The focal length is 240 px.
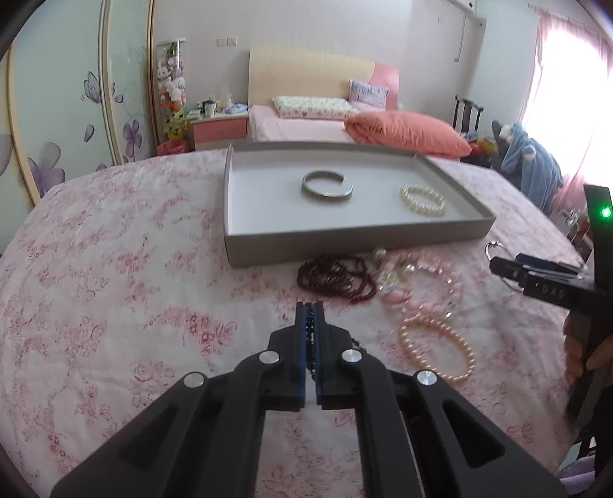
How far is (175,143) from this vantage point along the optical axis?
5.312 ft

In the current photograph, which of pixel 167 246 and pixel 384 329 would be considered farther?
pixel 167 246

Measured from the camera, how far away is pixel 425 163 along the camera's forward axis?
1.209 ft

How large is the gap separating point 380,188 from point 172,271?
27.3 centimetres

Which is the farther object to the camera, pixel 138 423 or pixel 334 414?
pixel 334 414

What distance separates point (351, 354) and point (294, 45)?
2.344 meters

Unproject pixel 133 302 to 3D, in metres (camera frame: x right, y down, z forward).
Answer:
(-0.137, 0.042, 0.153)

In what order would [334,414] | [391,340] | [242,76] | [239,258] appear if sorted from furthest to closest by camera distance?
[242,76] > [239,258] > [391,340] > [334,414]

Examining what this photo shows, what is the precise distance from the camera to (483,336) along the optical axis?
0.520 feet

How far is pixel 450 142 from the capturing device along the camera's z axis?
115.8 centimetres

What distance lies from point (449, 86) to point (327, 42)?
1.613 meters

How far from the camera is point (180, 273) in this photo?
181 mm

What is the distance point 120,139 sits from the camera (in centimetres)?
107.1

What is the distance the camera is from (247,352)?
14.2cm

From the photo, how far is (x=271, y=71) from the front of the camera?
1.641m

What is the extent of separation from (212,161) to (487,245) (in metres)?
0.414

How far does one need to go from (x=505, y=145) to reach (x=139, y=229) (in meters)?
2.359

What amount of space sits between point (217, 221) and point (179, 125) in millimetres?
1926

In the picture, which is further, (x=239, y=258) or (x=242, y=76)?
(x=242, y=76)

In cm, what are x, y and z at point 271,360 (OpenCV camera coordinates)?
(-1.1, 3.6, 7.3)

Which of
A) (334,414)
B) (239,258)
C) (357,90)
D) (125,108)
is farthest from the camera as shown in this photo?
(357,90)

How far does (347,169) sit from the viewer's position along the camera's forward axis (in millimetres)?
345

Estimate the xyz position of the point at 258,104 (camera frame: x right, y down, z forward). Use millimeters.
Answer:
(-420, -1254, 1816)
